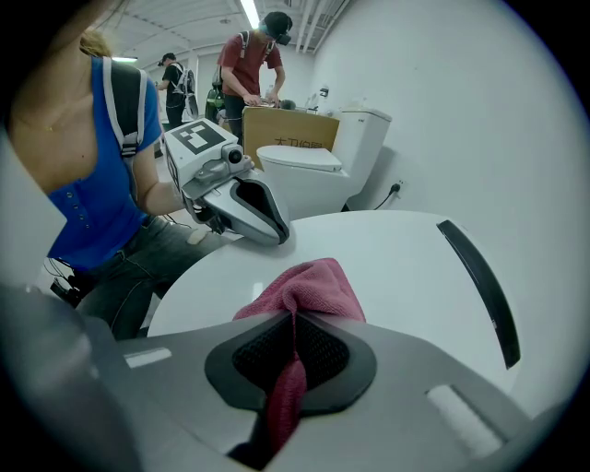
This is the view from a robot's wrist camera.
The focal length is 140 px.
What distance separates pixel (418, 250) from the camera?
About 0.170 m.
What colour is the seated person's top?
Blue
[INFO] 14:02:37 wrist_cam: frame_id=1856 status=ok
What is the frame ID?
1856
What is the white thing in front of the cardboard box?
It is a toilet.
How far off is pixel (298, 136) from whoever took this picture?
About 0.848 m.
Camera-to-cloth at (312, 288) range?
About 0.105 m.
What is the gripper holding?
A pinkish-red cloth
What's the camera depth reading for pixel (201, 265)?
About 0.146 m.
